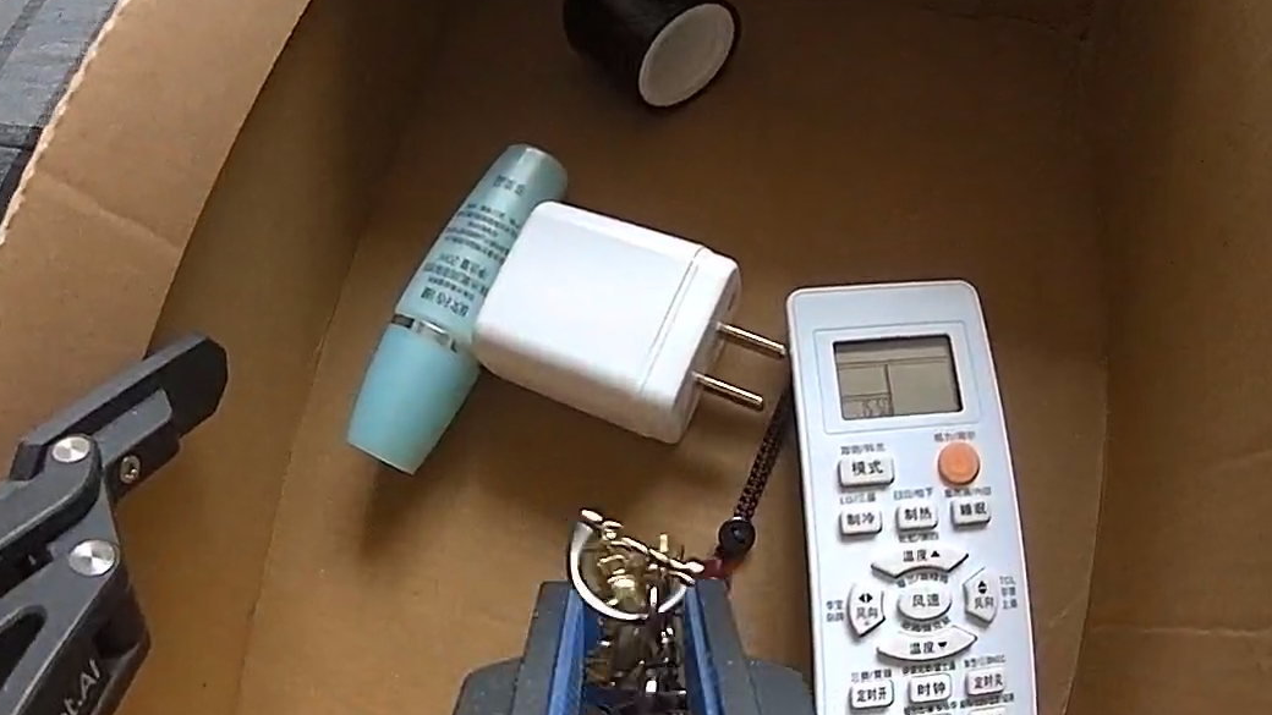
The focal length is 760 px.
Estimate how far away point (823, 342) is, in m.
0.164
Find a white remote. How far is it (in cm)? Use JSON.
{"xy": [921, 612], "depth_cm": 13.7}
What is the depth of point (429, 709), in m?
0.173
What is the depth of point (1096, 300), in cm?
16.8
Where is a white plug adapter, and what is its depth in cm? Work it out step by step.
Pixel: (601, 315)
Opposite edges: (597, 416), (670, 236)
Apparent size = √((670 - 597)² + (416 - 236)²) = 194 px
Real size ≈ 4.3 cm
Depth = focal length · real size / apparent size = 760 · 4.3 / 194 = 16.8 cm
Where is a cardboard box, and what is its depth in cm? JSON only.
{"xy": [1050, 50], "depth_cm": 18.6}
